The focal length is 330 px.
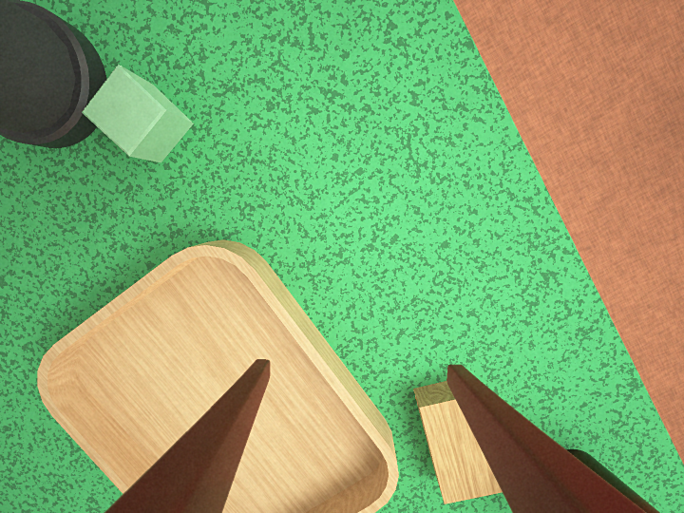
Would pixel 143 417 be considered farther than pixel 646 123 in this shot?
No

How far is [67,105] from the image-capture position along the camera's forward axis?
0.718 feet

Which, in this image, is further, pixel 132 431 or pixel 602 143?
pixel 602 143

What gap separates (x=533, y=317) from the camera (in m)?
0.256

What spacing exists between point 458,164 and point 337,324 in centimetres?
15.1

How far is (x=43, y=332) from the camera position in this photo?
10.62 inches

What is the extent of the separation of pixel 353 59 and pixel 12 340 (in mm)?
351

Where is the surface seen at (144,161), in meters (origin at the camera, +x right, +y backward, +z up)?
(-0.147, -0.245, 0.070)

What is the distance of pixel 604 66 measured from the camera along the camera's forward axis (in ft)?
3.366

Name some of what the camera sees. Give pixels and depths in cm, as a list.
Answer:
- cube (137, 116): 20.3 cm
- tray (196, 360): 26.7 cm
- block (453, 446): 24.8 cm

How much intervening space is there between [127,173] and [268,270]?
12.8 cm

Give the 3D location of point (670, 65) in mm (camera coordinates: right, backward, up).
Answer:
(1017, -1020, 593)

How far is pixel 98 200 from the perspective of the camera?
0.822ft

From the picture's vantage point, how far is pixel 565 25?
3.313ft

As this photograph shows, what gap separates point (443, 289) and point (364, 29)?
0.193 meters

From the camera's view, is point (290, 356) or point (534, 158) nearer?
point (290, 356)

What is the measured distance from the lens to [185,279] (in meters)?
0.256

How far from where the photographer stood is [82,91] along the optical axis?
219 mm
